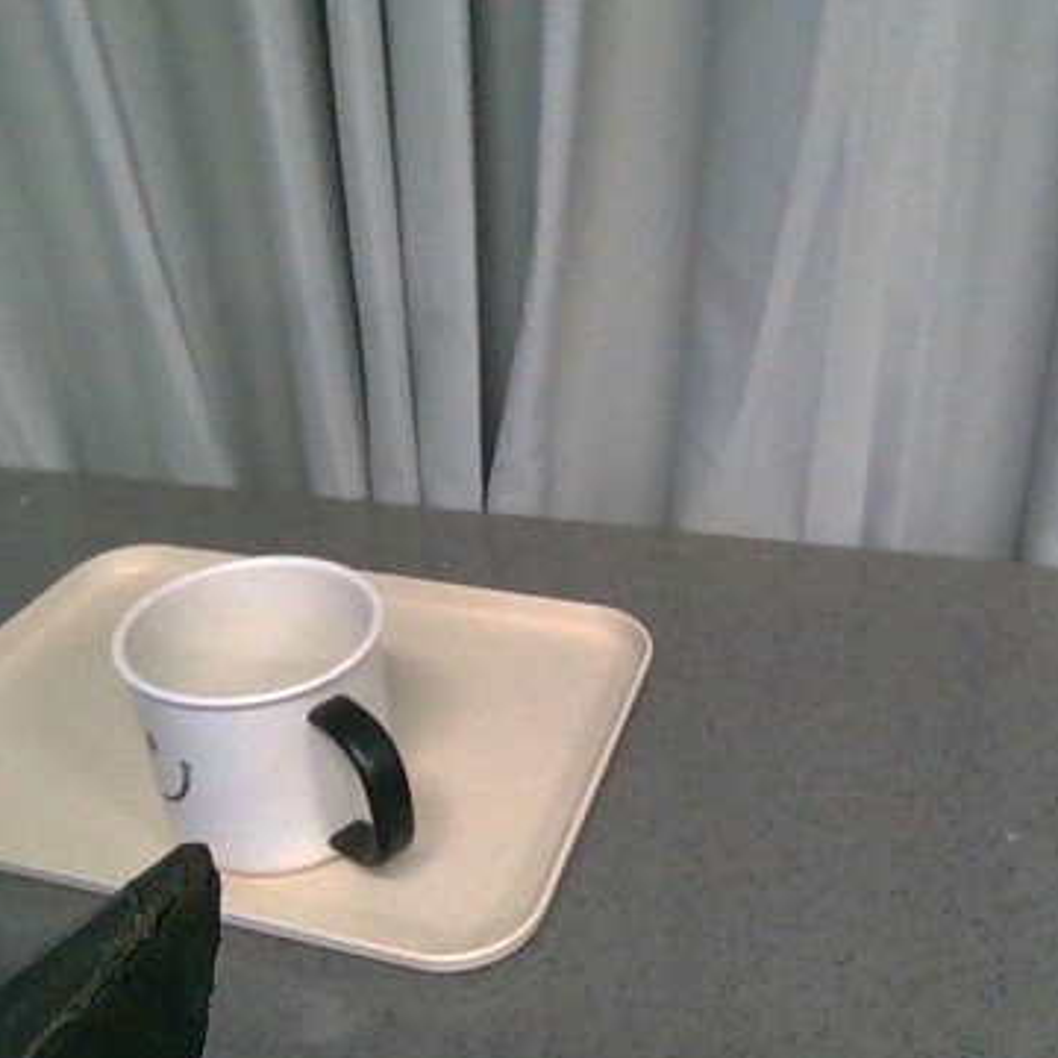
| length of the mug | 124 mm |
| distance camera to the plate | 503 mm |
| the mug grip opening | 86 mm |
| the mug camera distance | 394 mm |
